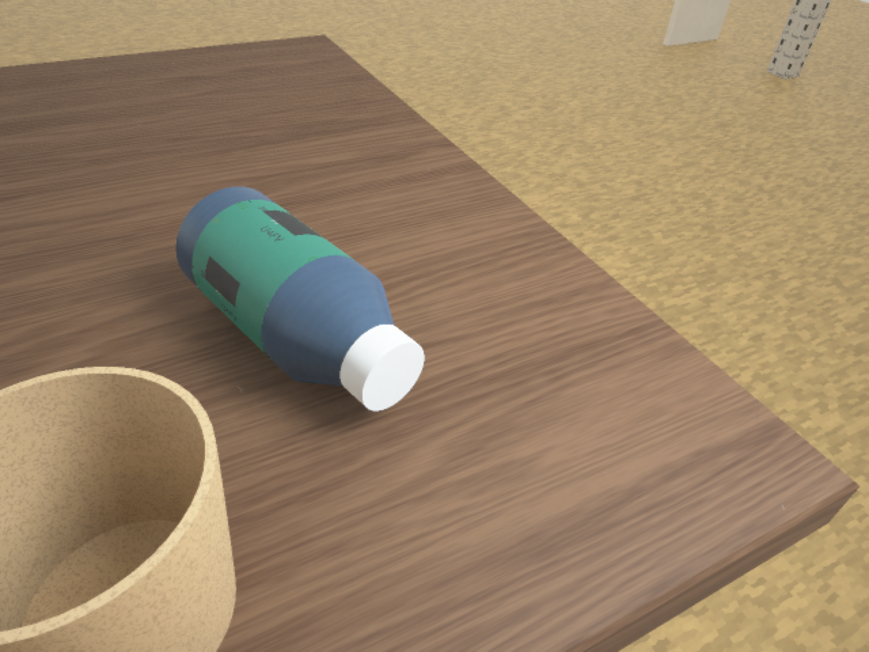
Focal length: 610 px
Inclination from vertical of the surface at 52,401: 4°
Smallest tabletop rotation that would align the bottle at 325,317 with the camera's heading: 46°
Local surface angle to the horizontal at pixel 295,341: 70°
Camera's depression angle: 41°
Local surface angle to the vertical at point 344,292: 60°
